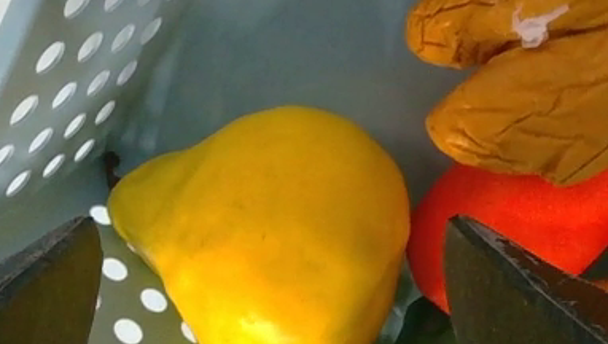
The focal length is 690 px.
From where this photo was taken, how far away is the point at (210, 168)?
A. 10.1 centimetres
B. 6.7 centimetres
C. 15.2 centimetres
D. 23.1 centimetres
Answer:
C
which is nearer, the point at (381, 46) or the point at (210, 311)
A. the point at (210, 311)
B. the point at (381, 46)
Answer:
A
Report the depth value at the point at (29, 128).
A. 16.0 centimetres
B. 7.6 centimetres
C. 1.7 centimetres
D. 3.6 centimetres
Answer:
A
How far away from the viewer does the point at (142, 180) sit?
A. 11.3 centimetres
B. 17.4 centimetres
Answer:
B
